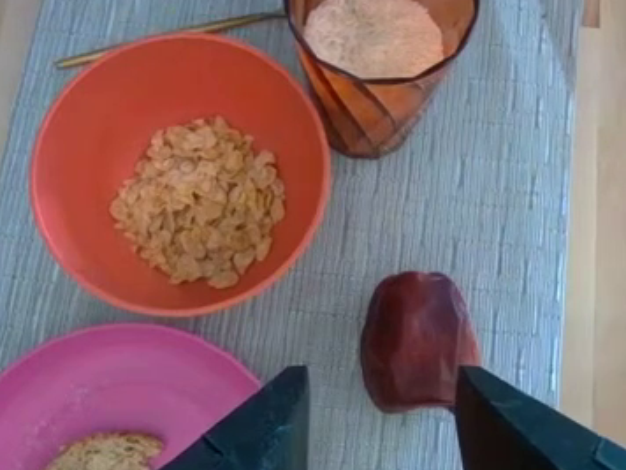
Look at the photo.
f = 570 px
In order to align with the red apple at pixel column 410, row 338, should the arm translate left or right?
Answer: Relative to my fingers, the red apple at pixel column 410, row 338 is on my right.
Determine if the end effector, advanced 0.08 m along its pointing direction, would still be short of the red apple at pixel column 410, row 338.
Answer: yep
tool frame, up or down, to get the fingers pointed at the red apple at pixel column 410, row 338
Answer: In the gripper's frame, pointing straight at the red apple at pixel column 410, row 338 requires the gripper to move down.
